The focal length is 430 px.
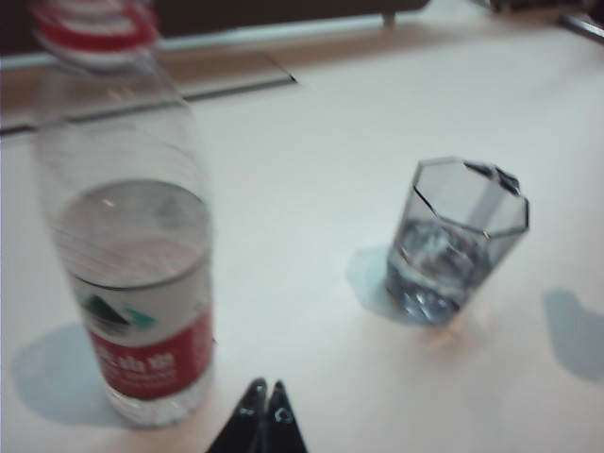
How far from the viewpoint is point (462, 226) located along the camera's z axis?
258 mm

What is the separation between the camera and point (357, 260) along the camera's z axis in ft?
1.207

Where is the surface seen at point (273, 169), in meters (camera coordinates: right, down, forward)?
(-0.039, -0.061, 0.448)

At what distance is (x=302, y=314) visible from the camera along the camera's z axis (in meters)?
0.319

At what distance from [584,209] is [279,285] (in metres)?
0.365

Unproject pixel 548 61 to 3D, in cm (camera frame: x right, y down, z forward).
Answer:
(46.2, -32.1, 83.3)

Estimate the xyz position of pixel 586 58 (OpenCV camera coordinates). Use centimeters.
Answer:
(57.5, -35.1, 89.2)

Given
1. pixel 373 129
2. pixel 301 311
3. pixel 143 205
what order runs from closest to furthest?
pixel 143 205 → pixel 301 311 → pixel 373 129

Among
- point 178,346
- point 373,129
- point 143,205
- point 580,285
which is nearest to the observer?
point 143,205

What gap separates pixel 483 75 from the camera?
73.0 centimetres

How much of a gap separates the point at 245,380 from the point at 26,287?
0.556 ft

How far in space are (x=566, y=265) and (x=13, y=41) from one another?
2.048 ft

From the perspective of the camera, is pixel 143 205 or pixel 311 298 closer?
pixel 143 205

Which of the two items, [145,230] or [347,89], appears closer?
[145,230]

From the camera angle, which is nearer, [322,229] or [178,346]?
[178,346]

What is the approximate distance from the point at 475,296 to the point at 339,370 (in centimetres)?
14.1

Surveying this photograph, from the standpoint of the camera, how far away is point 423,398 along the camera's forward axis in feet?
0.932

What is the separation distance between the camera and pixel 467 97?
25.75 inches

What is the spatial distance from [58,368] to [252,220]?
184mm

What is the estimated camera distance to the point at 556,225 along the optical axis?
17.75 inches

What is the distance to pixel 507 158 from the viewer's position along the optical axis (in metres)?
0.537

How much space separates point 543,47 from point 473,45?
179 millimetres

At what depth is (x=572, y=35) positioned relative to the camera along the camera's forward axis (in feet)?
3.286
